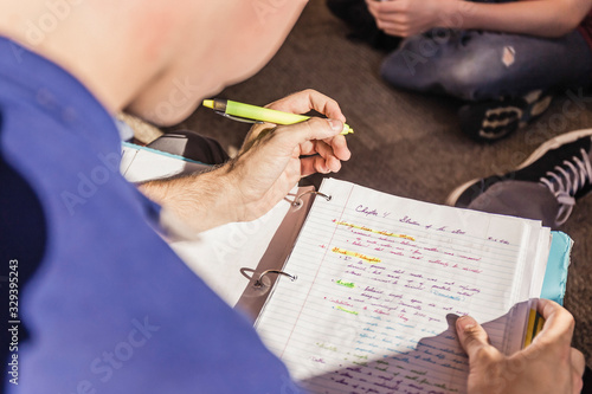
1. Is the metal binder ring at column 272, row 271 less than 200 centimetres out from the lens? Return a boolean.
true
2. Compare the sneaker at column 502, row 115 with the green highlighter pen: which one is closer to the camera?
the green highlighter pen
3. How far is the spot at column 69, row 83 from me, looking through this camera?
approx. 43.9 centimetres
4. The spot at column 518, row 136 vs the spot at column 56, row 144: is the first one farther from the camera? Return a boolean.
true
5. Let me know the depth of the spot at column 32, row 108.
approx. 43.4 centimetres
